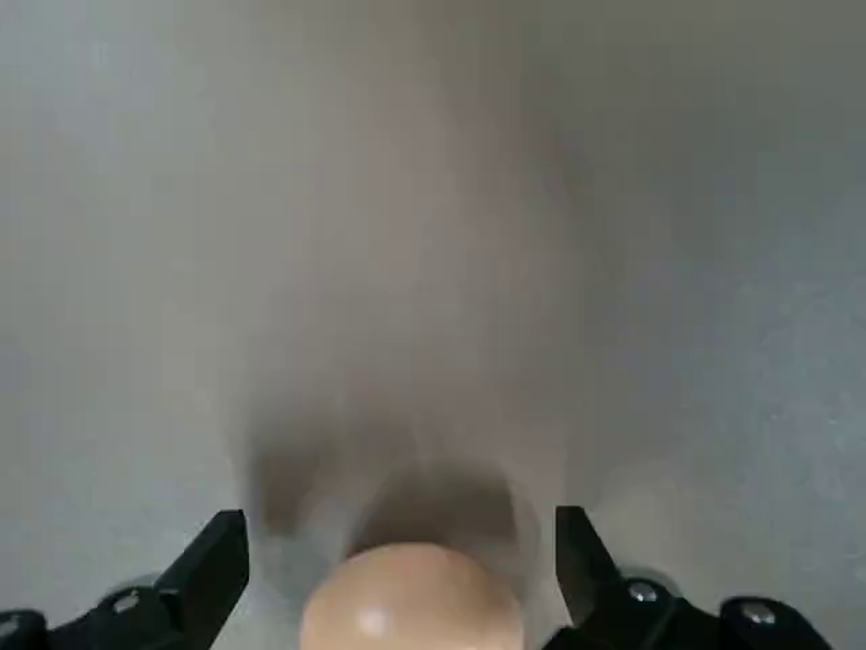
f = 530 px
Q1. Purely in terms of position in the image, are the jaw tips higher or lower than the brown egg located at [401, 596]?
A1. Higher.

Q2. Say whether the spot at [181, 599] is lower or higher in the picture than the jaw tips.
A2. Lower.

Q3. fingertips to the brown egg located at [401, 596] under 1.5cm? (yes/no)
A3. No.

